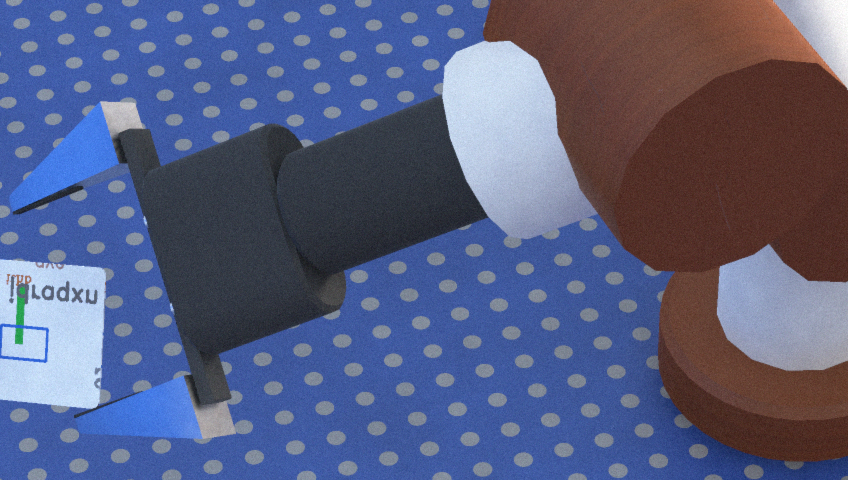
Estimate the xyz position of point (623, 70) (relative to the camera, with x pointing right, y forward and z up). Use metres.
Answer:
(0.067, 1.114, 0.057)

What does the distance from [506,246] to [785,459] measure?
185mm

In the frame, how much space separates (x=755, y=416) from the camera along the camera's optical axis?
1440mm

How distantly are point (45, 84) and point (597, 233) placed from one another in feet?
0.96

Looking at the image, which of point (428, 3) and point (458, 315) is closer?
point (458, 315)

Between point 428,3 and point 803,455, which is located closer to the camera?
point 803,455

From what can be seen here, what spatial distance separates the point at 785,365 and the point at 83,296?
0.35 meters

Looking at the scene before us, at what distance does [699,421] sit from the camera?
1.47 metres

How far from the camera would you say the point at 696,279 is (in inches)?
58.73

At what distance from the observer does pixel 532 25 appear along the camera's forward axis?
1151 millimetres

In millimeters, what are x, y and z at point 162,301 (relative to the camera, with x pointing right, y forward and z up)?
(-122, 1537, -29)

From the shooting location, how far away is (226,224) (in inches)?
47.78

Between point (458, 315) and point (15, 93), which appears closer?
point (458, 315)

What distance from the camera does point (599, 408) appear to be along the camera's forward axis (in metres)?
1.48

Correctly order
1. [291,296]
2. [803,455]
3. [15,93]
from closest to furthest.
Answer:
[291,296] → [803,455] → [15,93]

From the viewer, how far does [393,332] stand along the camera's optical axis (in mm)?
1520

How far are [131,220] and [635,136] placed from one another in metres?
0.52

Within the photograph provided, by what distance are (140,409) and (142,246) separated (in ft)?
1.08

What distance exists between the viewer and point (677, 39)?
111.1 centimetres

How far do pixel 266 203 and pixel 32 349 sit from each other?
12.5cm

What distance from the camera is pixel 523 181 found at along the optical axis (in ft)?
3.79

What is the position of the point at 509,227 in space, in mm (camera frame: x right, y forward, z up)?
(30, 1172, 4)

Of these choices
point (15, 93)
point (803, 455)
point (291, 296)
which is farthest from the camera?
point (15, 93)
